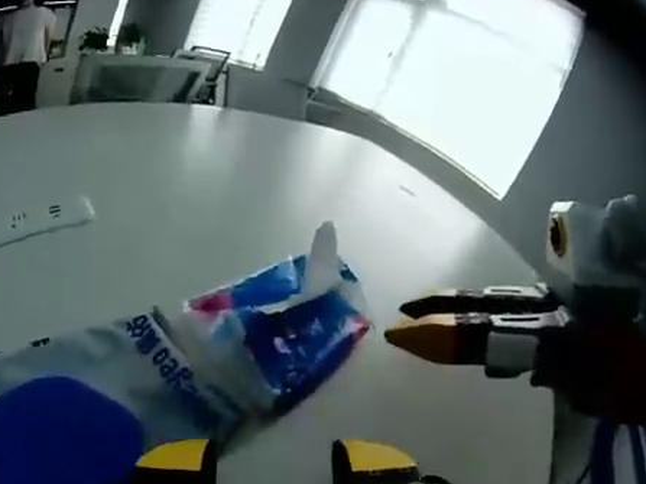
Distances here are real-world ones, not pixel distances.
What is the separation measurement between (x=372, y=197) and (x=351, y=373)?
17.56 inches

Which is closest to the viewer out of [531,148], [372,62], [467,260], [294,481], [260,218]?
[294,481]

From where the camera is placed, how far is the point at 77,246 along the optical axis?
21.5 cm

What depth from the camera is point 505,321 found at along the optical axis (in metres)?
0.156

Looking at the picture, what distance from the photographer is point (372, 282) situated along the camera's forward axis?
14.03 inches

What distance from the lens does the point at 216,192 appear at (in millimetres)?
383

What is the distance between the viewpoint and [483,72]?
166.6cm

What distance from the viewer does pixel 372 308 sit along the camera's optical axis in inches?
12.37

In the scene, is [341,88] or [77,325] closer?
[77,325]

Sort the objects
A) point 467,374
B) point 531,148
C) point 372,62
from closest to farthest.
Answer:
point 467,374
point 531,148
point 372,62

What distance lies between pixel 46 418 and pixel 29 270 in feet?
0.476

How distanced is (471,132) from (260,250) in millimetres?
2034

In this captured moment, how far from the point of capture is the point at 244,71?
112.0 cm

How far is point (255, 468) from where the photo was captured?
0.456 ft

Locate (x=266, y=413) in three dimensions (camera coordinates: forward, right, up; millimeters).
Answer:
(173, -35, -110)

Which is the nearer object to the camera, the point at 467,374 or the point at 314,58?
the point at 467,374

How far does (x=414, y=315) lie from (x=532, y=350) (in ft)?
0.321

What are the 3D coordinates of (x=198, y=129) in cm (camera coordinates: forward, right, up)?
(60.0, -25.8, 25.6)

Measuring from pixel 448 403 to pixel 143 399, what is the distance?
258 mm

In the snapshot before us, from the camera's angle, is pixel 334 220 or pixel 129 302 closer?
pixel 129 302

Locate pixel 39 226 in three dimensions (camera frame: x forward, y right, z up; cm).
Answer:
(21.1, -27.9, 3.3)

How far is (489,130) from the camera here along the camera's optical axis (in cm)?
175.7

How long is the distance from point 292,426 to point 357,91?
2.578 meters
